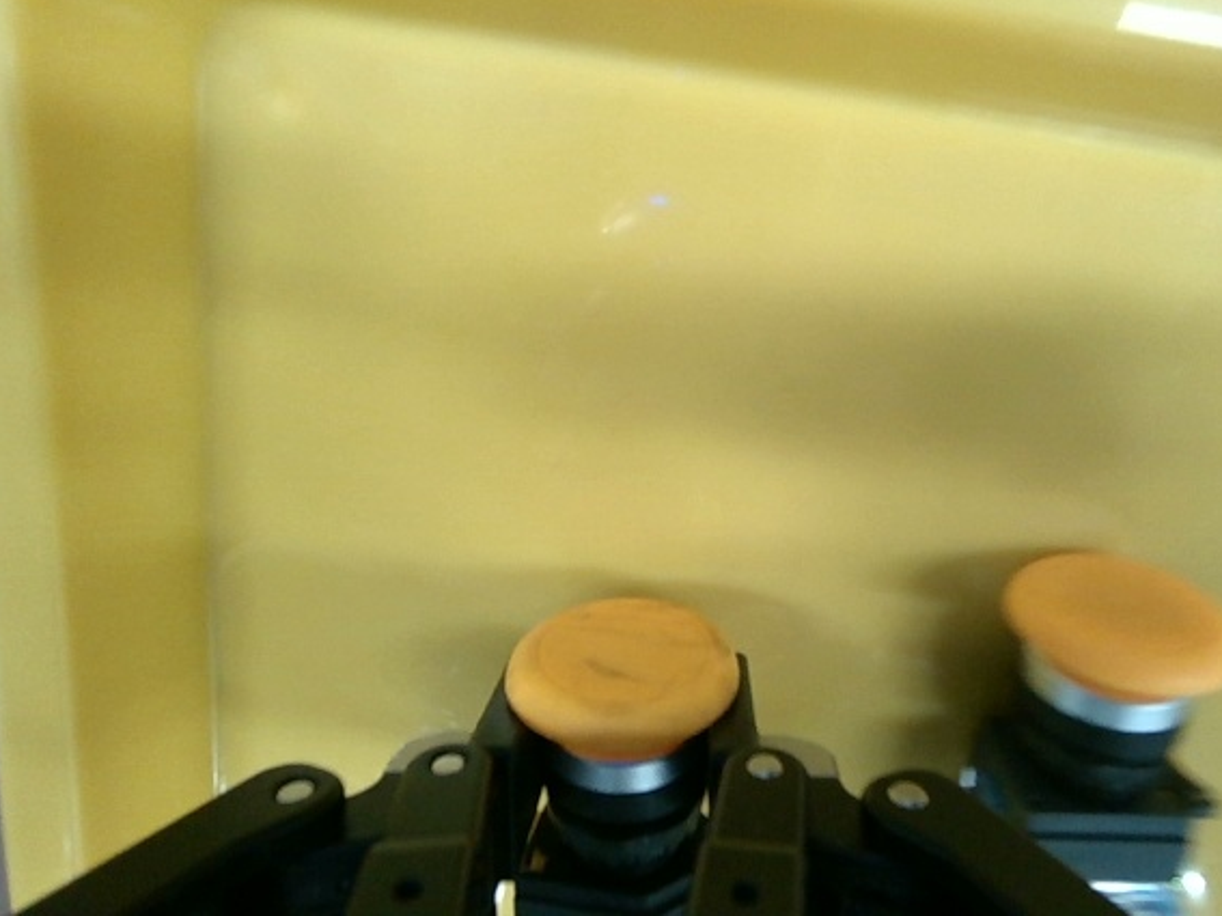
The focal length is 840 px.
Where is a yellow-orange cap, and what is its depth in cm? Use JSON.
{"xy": [619, 679], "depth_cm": 13.5}
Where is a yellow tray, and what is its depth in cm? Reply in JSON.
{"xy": [792, 259], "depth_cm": 15.1}
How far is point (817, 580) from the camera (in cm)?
17.1
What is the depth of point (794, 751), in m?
0.14
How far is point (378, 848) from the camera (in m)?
0.10
